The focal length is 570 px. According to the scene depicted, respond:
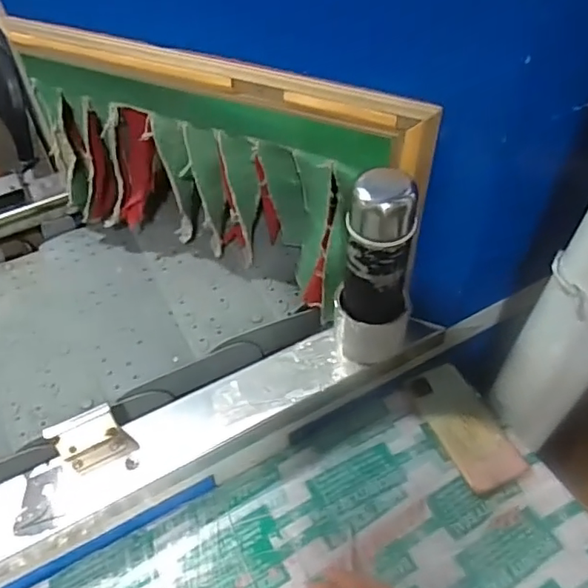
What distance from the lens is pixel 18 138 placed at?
43.88 inches

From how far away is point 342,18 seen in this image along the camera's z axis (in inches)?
22.85

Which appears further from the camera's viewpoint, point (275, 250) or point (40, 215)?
point (40, 215)

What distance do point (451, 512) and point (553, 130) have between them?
420mm

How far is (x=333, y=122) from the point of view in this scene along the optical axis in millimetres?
570

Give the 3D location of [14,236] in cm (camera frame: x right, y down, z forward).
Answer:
(-45.7, -9.4, 92.4)

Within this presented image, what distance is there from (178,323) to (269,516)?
0.282 meters

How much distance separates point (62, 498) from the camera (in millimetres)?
582

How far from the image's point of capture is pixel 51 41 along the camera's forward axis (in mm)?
676

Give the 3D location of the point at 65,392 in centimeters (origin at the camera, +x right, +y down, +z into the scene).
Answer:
(-29.2, 12.6, 72.3)

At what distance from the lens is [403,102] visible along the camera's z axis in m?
0.526

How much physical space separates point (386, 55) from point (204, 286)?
1.310 ft

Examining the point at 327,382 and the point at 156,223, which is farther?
the point at 156,223

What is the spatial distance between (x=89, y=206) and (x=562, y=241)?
0.645 meters

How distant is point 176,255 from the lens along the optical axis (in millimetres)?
861

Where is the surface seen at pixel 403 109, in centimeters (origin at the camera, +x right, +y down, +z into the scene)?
(10.2, -17.3, 53.0)

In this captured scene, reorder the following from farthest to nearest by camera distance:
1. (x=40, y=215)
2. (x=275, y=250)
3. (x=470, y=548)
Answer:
(x=40, y=215) → (x=275, y=250) → (x=470, y=548)

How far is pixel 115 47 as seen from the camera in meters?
0.646

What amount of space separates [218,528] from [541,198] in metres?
0.498

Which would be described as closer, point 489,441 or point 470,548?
point 470,548

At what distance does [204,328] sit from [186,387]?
96mm

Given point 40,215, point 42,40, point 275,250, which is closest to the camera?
point 42,40

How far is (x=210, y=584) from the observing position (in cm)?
59.0
